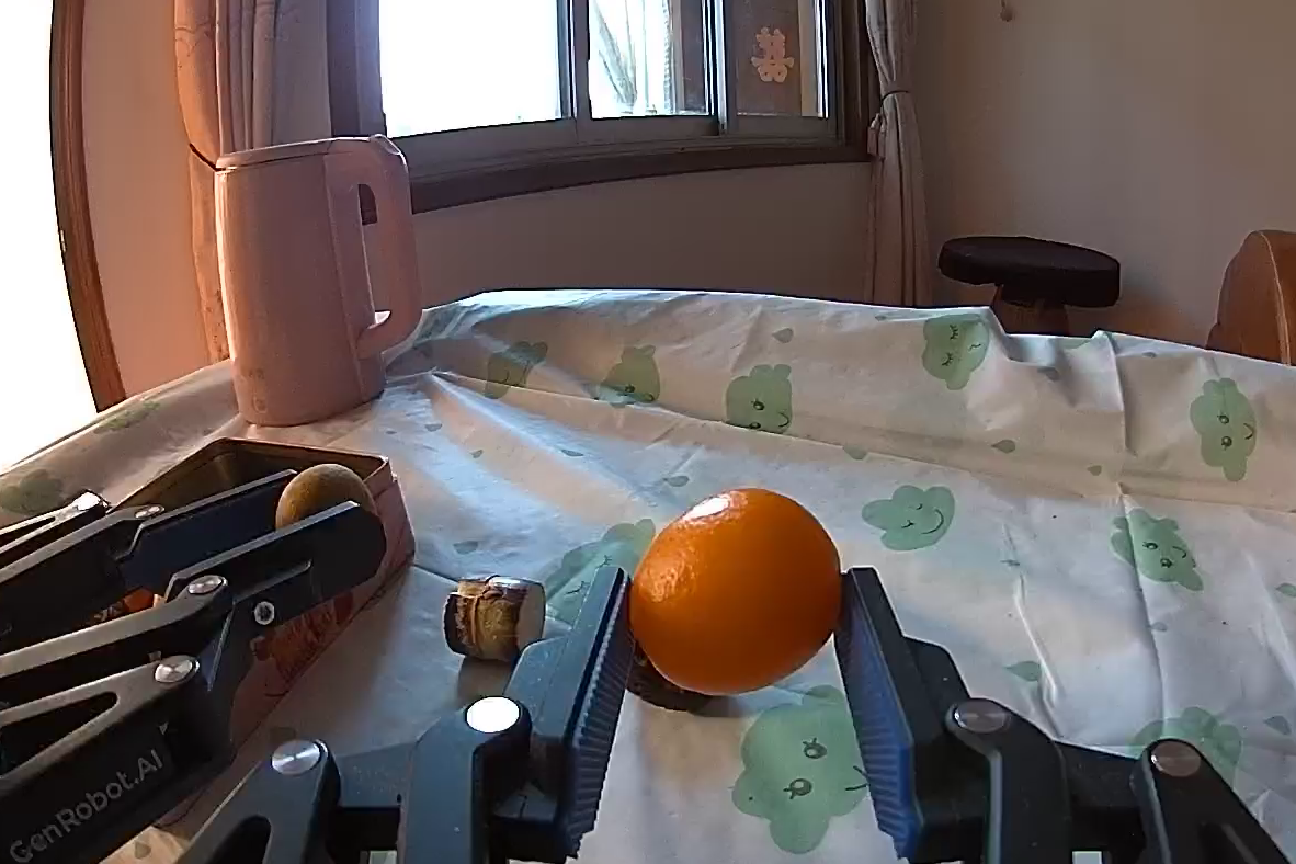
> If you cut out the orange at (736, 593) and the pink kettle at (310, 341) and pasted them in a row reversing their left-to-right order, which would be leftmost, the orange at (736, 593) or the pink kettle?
the orange
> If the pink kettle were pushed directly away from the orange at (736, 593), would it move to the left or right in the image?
left
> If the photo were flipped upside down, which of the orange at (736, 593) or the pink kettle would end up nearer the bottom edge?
the pink kettle
